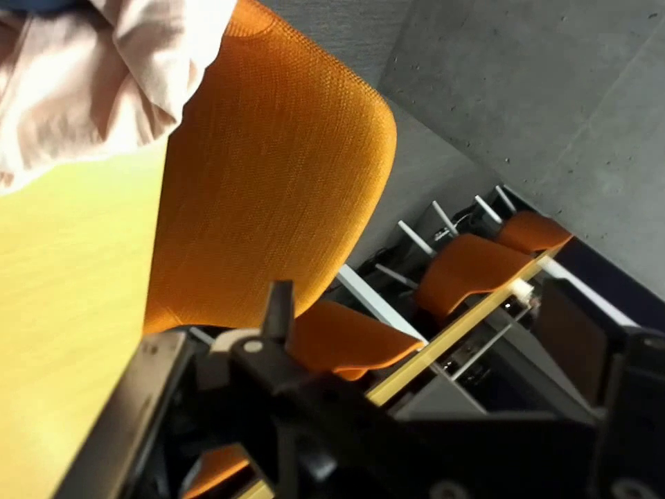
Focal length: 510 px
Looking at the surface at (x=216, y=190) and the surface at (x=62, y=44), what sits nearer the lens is the surface at (x=62, y=44).
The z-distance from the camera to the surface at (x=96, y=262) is 20 in.
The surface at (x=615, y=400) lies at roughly 4 in from the camera.
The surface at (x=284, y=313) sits 5 in from the camera.
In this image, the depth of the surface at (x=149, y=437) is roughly 3 in.
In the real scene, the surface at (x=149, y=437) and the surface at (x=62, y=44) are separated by 12 in, point to point.
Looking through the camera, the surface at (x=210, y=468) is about 49 in away.
